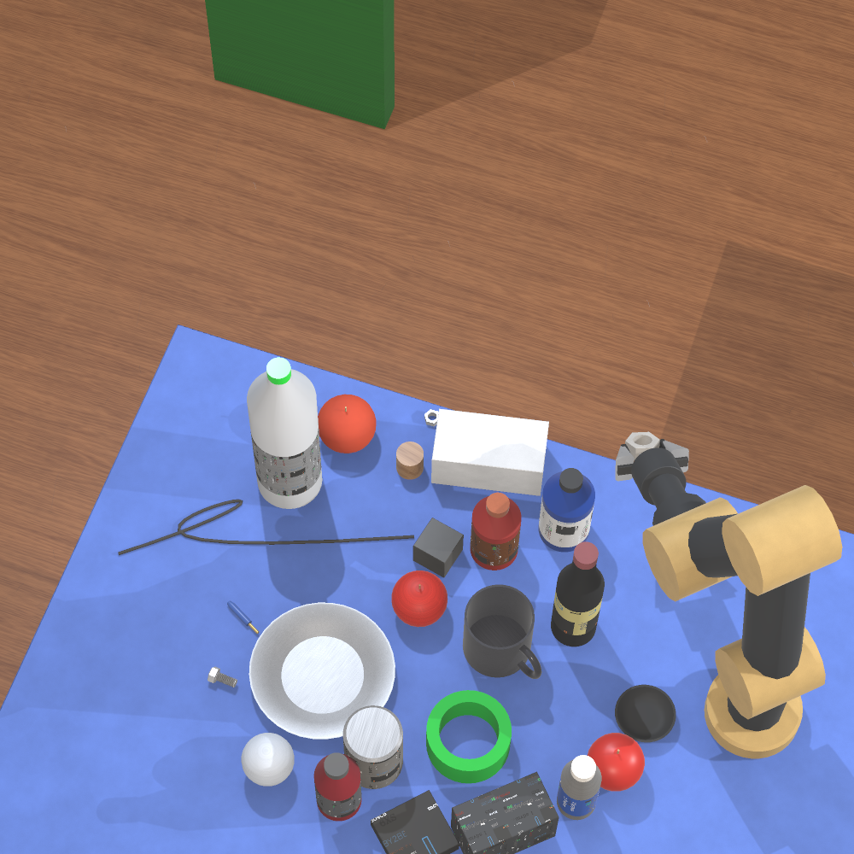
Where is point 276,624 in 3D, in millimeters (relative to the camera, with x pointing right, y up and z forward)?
(-196, -258, 2918)

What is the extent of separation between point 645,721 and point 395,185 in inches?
60.11

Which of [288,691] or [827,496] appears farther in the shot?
[827,496]

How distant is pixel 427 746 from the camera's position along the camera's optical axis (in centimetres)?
284.1

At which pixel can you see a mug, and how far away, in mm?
[500, 632], 2933 mm

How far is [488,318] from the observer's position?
399.1cm

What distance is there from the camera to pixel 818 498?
98.49 inches

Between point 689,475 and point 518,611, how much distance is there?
3.324 ft

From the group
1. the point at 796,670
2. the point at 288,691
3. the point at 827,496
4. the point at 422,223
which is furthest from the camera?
the point at 422,223

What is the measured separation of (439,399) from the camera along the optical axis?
12.841 ft

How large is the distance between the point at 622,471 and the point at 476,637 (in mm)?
299

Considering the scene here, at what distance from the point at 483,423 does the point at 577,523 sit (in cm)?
19.6

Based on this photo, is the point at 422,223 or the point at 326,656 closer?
the point at 326,656

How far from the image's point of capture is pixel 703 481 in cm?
384.5

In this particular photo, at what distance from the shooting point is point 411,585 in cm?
289.5

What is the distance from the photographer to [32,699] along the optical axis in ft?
9.474

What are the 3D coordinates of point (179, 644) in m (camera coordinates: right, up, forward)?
(-0.323, -0.284, 2.925)

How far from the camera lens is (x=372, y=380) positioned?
3.930 metres
